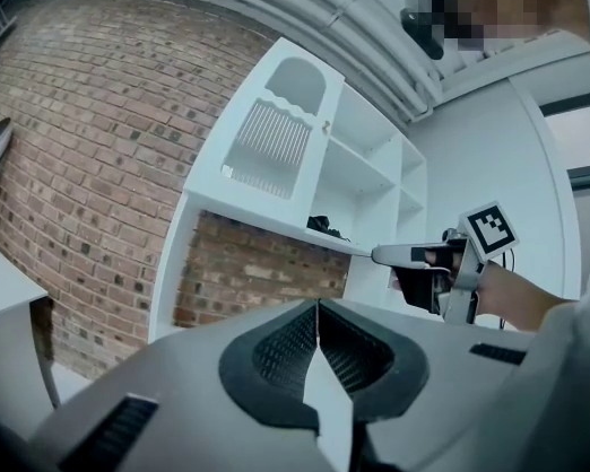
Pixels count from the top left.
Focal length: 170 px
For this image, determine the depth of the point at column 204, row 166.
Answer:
13.4 inches
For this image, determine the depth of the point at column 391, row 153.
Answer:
28.5 inches
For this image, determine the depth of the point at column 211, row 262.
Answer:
25.4 inches
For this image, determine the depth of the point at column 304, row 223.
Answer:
17.3 inches
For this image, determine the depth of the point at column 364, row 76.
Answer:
36.4 inches
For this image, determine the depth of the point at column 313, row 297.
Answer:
33.0 inches
